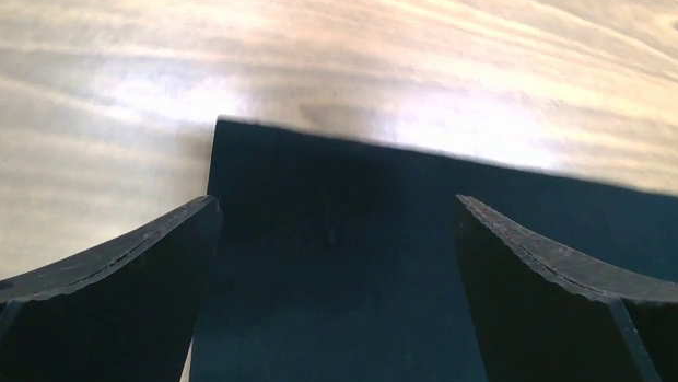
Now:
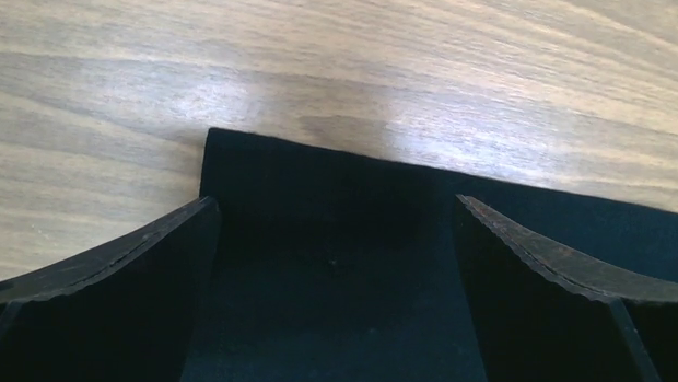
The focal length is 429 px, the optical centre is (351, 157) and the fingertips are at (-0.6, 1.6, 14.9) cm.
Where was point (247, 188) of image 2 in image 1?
[253, 170]
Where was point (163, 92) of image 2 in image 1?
[177, 84]
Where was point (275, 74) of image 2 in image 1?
[276, 68]
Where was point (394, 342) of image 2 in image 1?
[388, 312]
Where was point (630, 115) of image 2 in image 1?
[594, 101]
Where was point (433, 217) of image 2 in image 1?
[421, 196]
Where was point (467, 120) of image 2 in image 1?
[449, 108]
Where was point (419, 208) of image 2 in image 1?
[408, 188]
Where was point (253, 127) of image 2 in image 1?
[256, 114]
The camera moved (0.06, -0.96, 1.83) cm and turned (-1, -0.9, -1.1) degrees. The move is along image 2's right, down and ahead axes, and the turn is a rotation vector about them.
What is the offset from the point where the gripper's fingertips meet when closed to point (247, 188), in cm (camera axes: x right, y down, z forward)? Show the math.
Same point in image 1: (253, 170)
Lens distortion: small
With the camera's turn undone = (253, 170) rotated by (1, 0.9, 1.1) degrees = (260, 161)
Disparity in y = 161 − 188 = -27 px
Pixels from centre = 161 − 157 = 4 px
Depth = (focal length × move down − pixels from centre × move ahead) / disparity = (429 × (-0.96) − 4 × 1.83) / (-27) = (-411.84 − 7.32) / (-27) = -419.16 / (-27) = 15.5 cm
Right of the camera = (x − centre x) × depth / focal length = (247 − 351) × 15.5 / 429 = -3.8 cm
Down from the camera = (y − centre y) × depth / focal length = (188 − 157) × 15.5 / 429 = 1.1 cm
From the fingertips = (right, down, depth) − fingertips = (-3.8, 1.1, 15.5) − (-0.6, 1.6, 14.9) = (-3.2, -0.5, 0.6) cm
Is that point where the fingertips would close? maybe
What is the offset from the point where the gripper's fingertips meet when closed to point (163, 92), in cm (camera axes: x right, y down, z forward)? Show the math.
Same point in image 1: (177, 84)
Lens distortion: small
With the camera's turn undone = (177, 84) rotated by (1, 0.9, 1.1) degrees = (186, 73)
Disparity in x = 186 − 163 = 23 px
Pixels from centre = 186 − 351 = -165 px
Depth = (focal length × move right − pixels from centre × move ahead) / disparity = (429 × 0.06 − (-165) × 1.83) / 23 = (25.74 − (-301.95)) / 23 = 327.69 / 23 = 14.2 cm
Right of the camera = (x − centre x) × depth / focal length = (163 − 351) × 14.2 / 429 = -6.2 cm
Down from the camera = (y − centre y) × depth / focal length = (92 − 157) × 14.2 / 429 = -2.2 cm
From the fingertips = (right, down, depth) − fingertips = (-6.2, -2.2, 14.2) − (-0.6, 1.6, 14.9) = (-5.6, -3.8, -0.7) cm
Is that point where the fingertips would close? no
